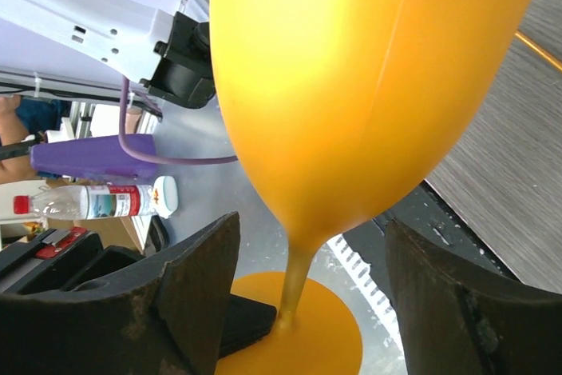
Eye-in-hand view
Point to a stem, then give the depth in mm. Answer: column 295, row 277, 139 mm
Point to a bowl, then give the depth in mm. Answer: column 335, row 110, 81 mm
